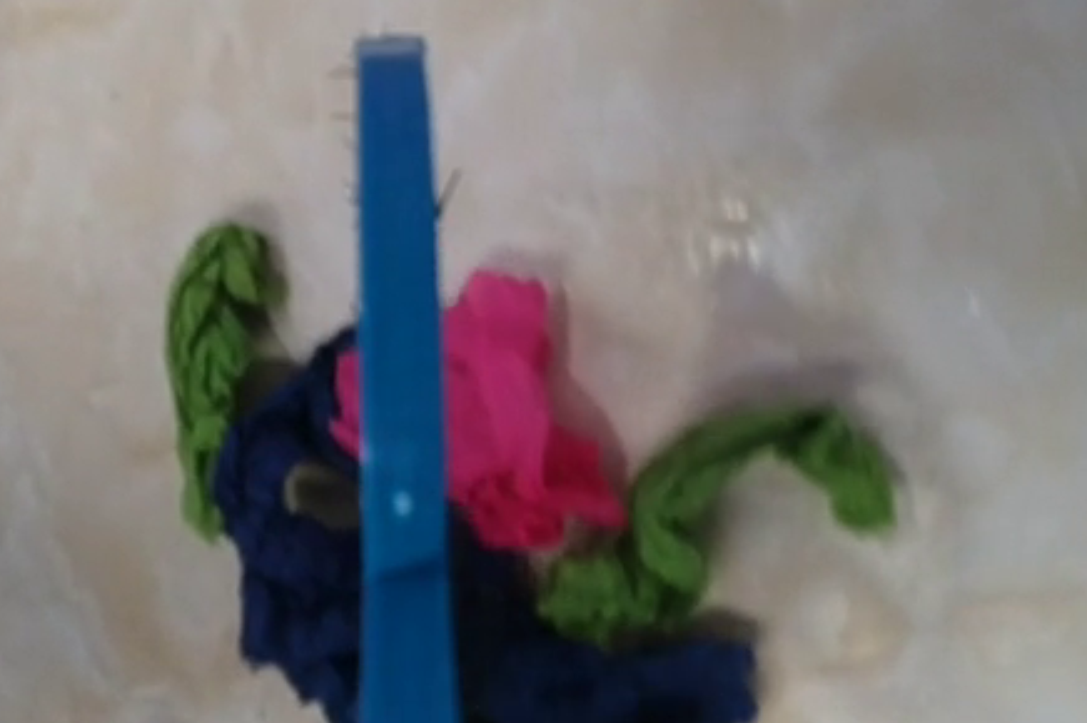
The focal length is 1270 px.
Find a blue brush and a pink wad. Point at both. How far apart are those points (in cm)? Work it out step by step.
Blue brush: pixel (407, 629), depth ~ 11.2 cm
Pink wad: pixel (524, 474), depth ~ 24.7 cm
Difference across the image ~ 3.0 cm
Depth difference = 24.7 - 11.2 = 13.5 cm
Total distance = sqrt(difference across the image**2 + depth difference**2) = sqrt(3.0**2 + 13.5**2) = 13.8 cm
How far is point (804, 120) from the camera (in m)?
0.26
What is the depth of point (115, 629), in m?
0.32
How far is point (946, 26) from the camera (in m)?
0.25
